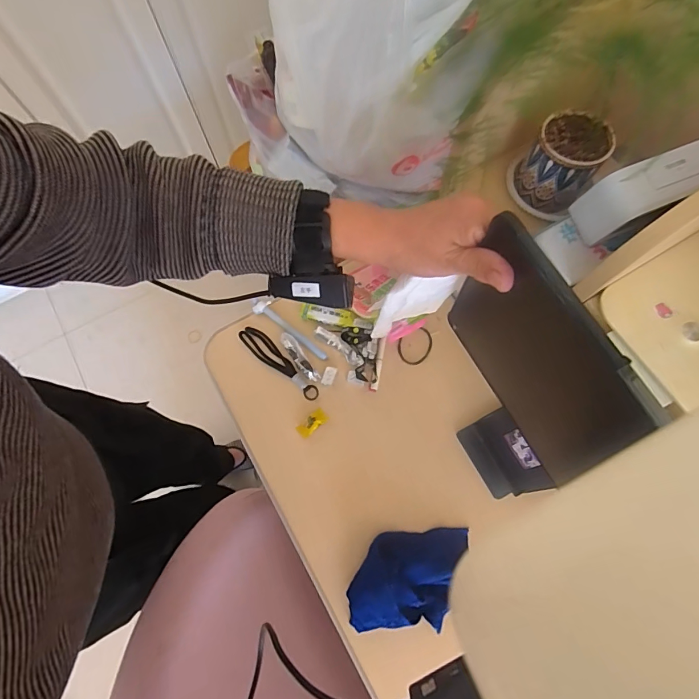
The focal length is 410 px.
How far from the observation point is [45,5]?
0.77 metres

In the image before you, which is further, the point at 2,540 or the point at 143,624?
the point at 143,624

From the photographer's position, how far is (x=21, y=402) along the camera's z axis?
253 millimetres

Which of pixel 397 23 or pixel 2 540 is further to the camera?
pixel 397 23

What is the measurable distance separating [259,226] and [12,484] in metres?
0.23

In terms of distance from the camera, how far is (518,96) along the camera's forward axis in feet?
1.11

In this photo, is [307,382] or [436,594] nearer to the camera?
[436,594]

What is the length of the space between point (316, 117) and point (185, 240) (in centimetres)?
22.6

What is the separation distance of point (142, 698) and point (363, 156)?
0.57 m

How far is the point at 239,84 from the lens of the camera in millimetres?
533

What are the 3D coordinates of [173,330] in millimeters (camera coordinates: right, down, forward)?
(-589, -64, 1361)

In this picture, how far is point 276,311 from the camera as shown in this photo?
2.069 ft

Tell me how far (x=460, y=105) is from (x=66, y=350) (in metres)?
1.50

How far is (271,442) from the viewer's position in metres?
0.60

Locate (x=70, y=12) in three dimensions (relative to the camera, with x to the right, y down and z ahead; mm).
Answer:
(-544, -658, 794)

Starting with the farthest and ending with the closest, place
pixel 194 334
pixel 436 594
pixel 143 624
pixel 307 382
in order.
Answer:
pixel 194 334
pixel 307 382
pixel 436 594
pixel 143 624

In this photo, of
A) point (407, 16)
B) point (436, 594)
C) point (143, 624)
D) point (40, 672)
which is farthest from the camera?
point (436, 594)

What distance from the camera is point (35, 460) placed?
0.26 m

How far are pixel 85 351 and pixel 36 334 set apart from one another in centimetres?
15.2

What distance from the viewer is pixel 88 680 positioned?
45.70 inches

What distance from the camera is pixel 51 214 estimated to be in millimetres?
236

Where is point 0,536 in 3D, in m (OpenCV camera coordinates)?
(-0.194, 0.104, 0.226)

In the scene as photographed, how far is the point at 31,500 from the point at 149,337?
1.25 metres
